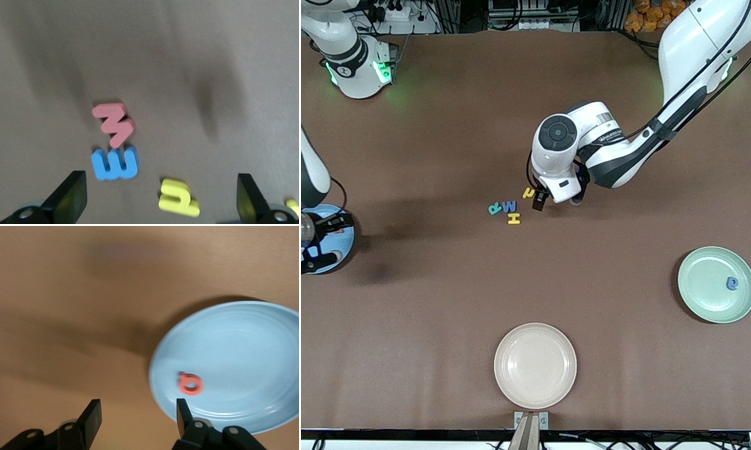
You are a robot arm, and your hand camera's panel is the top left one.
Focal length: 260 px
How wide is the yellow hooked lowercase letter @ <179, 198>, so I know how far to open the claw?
Around 31 mm
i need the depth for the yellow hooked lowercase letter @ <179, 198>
Around 209 mm
